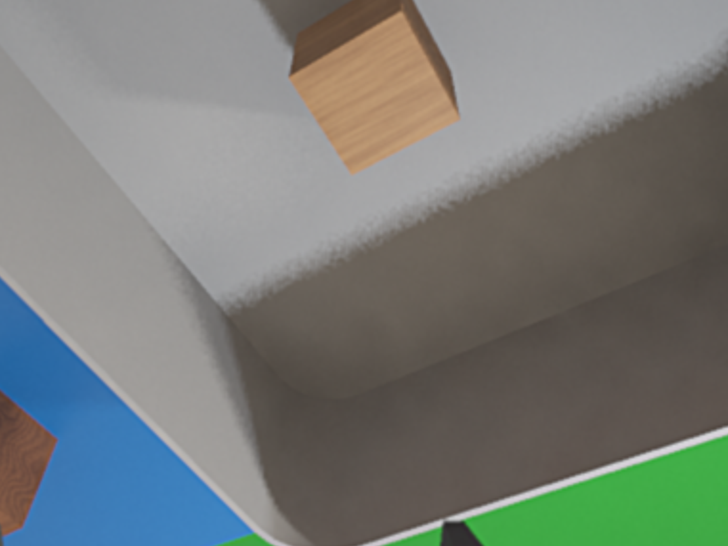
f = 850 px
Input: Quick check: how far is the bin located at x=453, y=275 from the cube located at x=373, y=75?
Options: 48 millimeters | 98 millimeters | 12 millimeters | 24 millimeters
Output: 98 millimeters
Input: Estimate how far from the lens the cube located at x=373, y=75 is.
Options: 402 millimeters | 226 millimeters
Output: 226 millimeters
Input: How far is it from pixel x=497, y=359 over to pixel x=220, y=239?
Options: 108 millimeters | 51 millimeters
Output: 108 millimeters
